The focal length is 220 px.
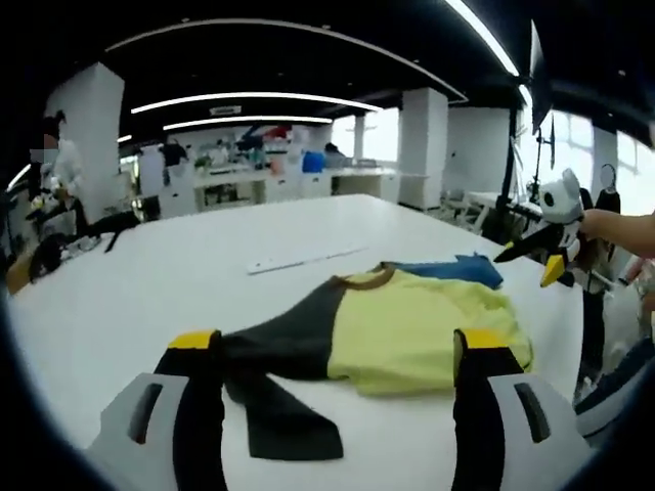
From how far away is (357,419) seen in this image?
16.3 centimetres

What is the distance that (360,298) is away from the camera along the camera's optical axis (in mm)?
353

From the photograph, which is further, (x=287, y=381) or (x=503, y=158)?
(x=503, y=158)

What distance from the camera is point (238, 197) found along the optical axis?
441.5cm

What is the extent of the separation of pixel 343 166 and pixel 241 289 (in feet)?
11.73

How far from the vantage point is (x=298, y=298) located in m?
0.36

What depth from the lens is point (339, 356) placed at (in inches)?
9.28

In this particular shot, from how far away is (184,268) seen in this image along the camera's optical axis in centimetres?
41.0

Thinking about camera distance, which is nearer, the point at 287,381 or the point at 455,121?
the point at 287,381

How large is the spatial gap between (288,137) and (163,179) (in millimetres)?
4701

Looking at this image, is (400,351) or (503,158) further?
(503,158)

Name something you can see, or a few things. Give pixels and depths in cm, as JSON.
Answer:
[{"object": "white table", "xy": [154, 297], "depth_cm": 30.1}, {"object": "T-shirt", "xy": [409, 322], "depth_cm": 29.9}, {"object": "dark sleeve", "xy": [281, 409], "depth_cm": 15.0}, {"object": "pale strip", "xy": [302, 260], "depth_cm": 48.2}]

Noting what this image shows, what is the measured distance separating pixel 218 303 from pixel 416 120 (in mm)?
4702

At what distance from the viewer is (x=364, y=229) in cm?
68.4

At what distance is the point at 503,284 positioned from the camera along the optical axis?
15.07 inches

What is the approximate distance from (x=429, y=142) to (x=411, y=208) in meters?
1.40

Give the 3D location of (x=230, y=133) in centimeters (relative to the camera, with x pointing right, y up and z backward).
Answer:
(-299.1, 300.9, -507.7)

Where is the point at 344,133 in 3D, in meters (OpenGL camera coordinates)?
(0.220, 3.118, -5.826)
